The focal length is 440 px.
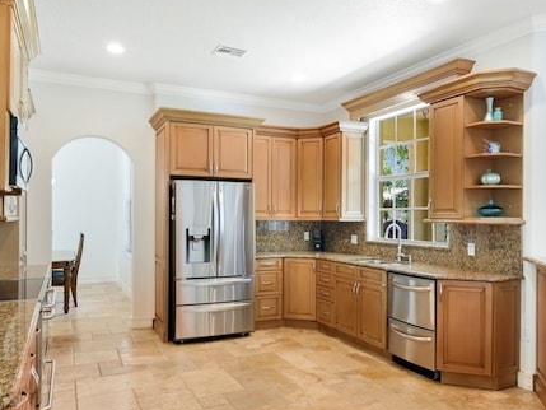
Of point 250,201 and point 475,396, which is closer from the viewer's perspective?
point 475,396

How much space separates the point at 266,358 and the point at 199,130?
2.50 metres

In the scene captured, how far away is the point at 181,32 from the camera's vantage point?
3.79m

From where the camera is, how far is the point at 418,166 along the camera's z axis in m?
4.62

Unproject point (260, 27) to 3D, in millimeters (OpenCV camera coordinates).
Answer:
(-103, -1468, 3657)

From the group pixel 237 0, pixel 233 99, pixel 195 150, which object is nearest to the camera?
pixel 237 0

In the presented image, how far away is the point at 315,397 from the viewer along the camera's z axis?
3218mm

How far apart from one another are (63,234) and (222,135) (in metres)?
5.09

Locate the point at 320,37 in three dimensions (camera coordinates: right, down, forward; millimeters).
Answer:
(414, -1460, 3841)

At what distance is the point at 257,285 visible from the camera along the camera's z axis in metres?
5.19

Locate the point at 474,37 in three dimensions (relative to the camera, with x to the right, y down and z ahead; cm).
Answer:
(172, -143, 373)

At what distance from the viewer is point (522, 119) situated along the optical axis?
344 centimetres

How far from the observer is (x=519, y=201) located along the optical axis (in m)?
3.44

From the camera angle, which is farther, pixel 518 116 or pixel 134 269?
pixel 134 269

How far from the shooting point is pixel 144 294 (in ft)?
17.2

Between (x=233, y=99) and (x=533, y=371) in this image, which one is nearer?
(x=533, y=371)

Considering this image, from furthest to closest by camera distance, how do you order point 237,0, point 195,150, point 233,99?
point 233,99, point 195,150, point 237,0

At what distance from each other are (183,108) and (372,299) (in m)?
2.99

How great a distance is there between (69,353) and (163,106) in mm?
2892

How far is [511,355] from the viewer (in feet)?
11.0

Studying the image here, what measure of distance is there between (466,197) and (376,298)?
130 centimetres

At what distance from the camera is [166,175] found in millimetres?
4733

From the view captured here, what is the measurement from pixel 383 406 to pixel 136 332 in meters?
3.06
